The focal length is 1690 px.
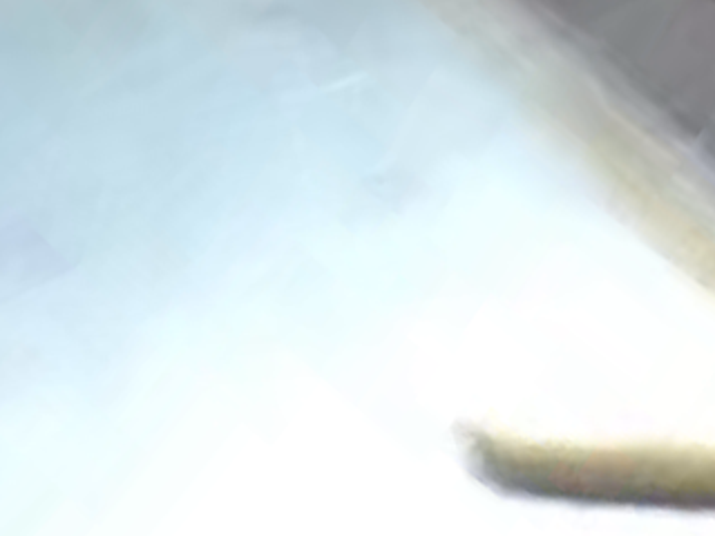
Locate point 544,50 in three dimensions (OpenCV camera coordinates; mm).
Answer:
(69, -80, 628)

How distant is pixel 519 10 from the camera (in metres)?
0.642

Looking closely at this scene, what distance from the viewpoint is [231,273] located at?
0.587 m

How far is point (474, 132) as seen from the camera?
1.995 feet

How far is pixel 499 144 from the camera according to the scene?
0.603 m

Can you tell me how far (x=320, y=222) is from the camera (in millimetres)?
597

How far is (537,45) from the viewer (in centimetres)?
63.0

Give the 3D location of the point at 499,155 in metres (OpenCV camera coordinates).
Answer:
(0.050, -0.040, 0.600)

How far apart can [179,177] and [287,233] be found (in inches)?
1.94

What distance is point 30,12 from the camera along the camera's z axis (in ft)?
2.189

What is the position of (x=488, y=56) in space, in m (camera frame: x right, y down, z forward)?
(0.048, -0.078, 0.627)

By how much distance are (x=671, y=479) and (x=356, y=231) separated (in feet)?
0.483

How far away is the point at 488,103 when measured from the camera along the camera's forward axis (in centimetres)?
61.5

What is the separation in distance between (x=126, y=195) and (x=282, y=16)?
0.326ft

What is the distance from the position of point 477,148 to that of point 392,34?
0.065 metres

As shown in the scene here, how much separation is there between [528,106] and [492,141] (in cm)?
2.0

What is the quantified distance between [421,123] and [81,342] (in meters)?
0.146

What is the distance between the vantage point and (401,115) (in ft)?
2.021
